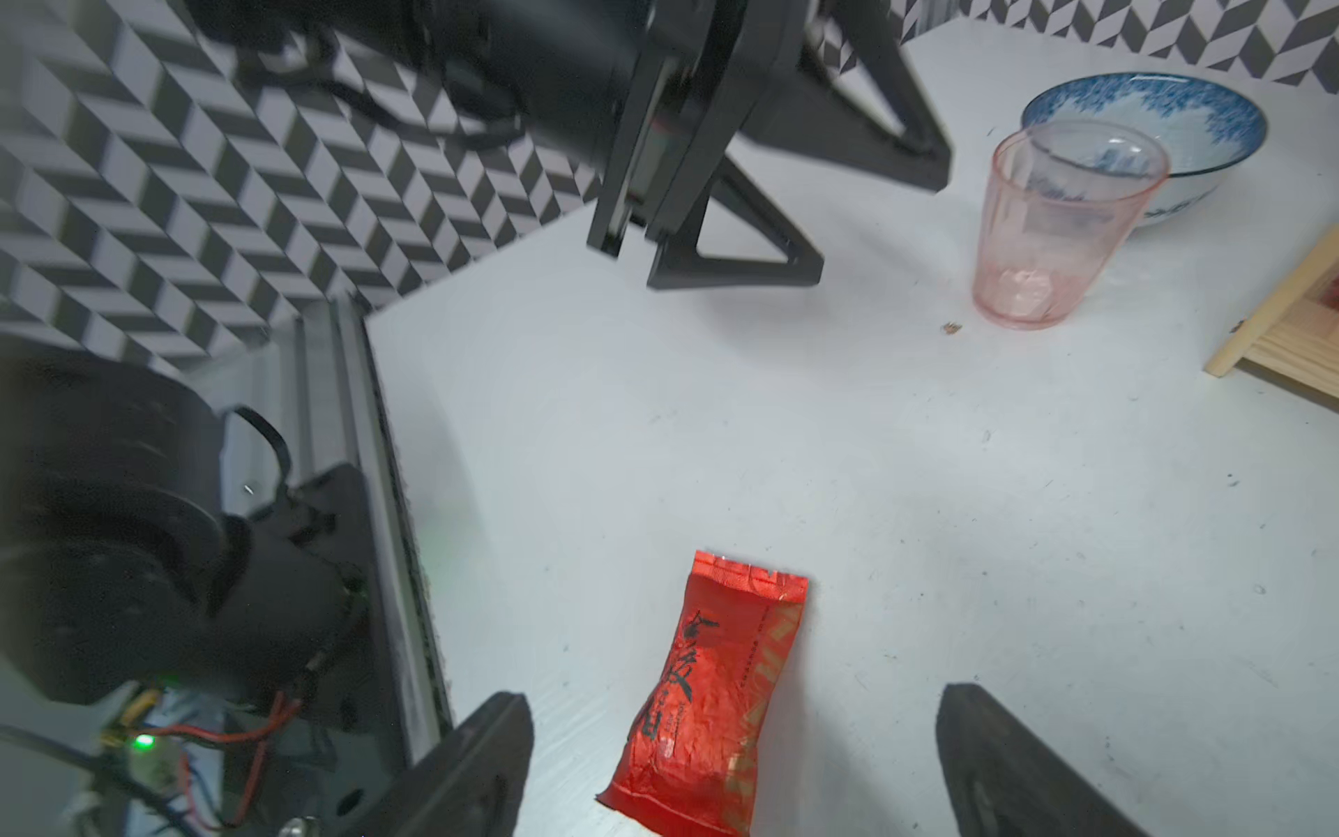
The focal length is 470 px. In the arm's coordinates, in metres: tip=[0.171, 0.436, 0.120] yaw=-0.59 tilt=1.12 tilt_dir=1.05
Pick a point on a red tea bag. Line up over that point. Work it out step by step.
Red tea bag: pixel (712, 695)
Where the gripper would land: (735, 749)
Error right in the image ≈ -0.008 m
Error up in the image ≈ 0.016 m
Image right, in the arm's axes = (cos(yaw), sin(yaw)) = (cos(-0.59), sin(-0.59)) = (0.831, -0.556)
Image up, in the arm's axes = (-sin(yaw), cos(yaw)) = (0.556, 0.831)
Move = error right · image right + error up · image up = -0.008 · (0.831, -0.556) + 0.016 · (0.556, 0.831) = (0.002, 0.018) m
Goal = tip + move = (0.171, 0.436) + (0.002, 0.018) = (0.173, 0.454) m
Distance to move = √(0.002² + 0.018²) = 0.018 m
Lined up before the move (within 0.02 m)? 0.018 < 0.02, so yes
